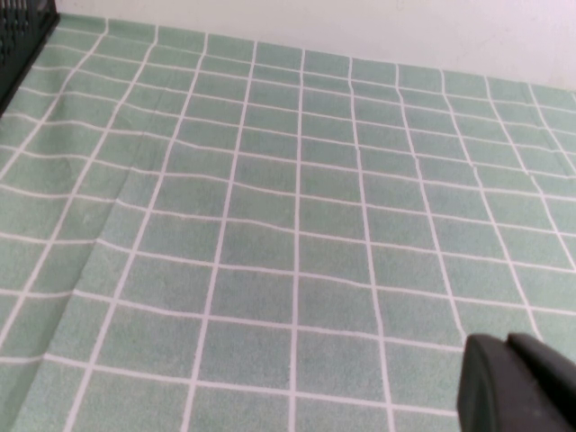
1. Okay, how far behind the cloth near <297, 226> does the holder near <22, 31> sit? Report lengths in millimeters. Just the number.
99
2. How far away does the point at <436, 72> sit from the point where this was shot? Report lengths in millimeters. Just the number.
643
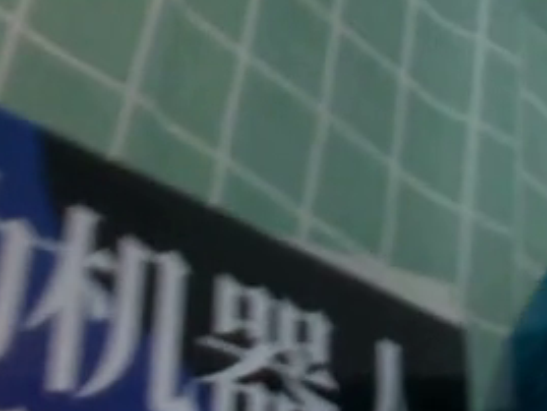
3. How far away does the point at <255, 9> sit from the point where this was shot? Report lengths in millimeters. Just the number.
443
